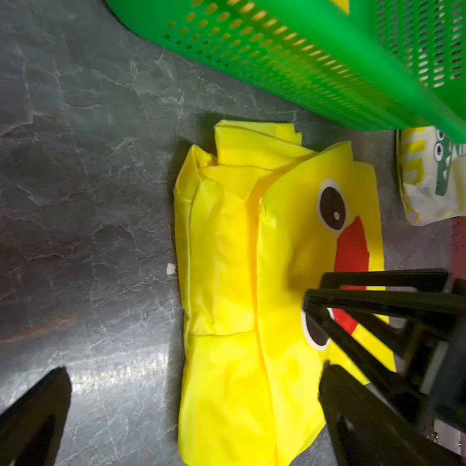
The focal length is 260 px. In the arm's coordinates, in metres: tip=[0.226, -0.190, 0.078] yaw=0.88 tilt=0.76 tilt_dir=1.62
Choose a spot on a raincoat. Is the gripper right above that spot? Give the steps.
Raincoat: at (229, 282)
Where the gripper would land: (126, 324)
Gap right in the picture ≈ 0.063 m
Gap up in the picture ≈ 0.020 m
Picture right, in the arm's axes = (cos(yaw), sin(yaw)) = (cos(0.88), sin(0.88)) = (0.637, 0.771)
Picture up, in the arm's axes = (-sin(yaw), cos(yaw)) = (-0.771, 0.637)
Move = gap right × picture right + gap up × picture up = 0.063 × (0.637, 0.771) + 0.020 × (-0.771, 0.637) = (0.025, 0.061) m
New position = tip + move = (0.226, -0.190) + (0.025, 0.061) = (0.251, -0.129) m
Length of the move = √(0.025² + 0.061²) = 0.066 m
Lined up (within 0.02 m)? 0.066 ≥ 0.02, so no
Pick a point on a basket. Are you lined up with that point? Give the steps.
Basket: at (309, 61)
Where the gripper would land: (126, 324)
Gap right in the picture ≈ 0.081 m
Gap up in the picture ≈ 0.140 m
Picture right, in the arm's axes = (cos(yaw), sin(yaw)) = (cos(0.88), sin(0.88)) = (0.637, 0.771)
Picture up, in the arm's axes = (-sin(yaw), cos(yaw)) = (-0.771, 0.637)
Move = gap right × picture right + gap up × picture up = 0.081 × (0.637, 0.771) + 0.140 × (-0.771, 0.637) = (-0.056, 0.152) m
New position = tip + move = (0.226, -0.190) + (-0.056, 0.152) = (0.170, -0.038) m
Length of the move = √((-0.056)² + 0.152²) = 0.162 m
Lined up (within 0.02 m)? 0.162 ≥ 0.02, so no
